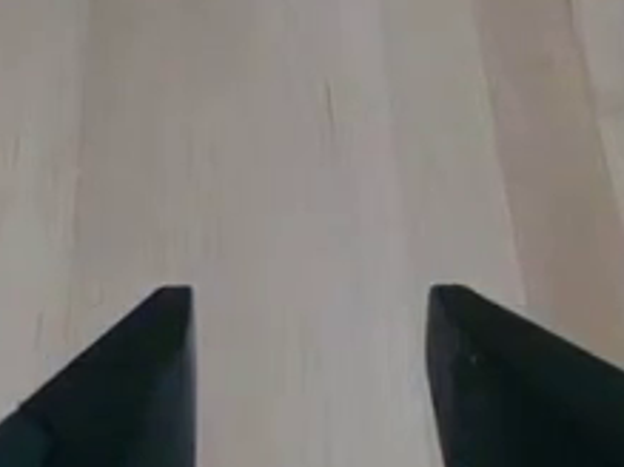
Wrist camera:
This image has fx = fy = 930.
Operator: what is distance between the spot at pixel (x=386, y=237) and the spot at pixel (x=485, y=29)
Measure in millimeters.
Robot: roughly 124 millimeters
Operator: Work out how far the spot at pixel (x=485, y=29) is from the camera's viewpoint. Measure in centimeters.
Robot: roughly 45.1 centimeters
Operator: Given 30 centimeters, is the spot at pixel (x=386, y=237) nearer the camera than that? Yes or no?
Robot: no
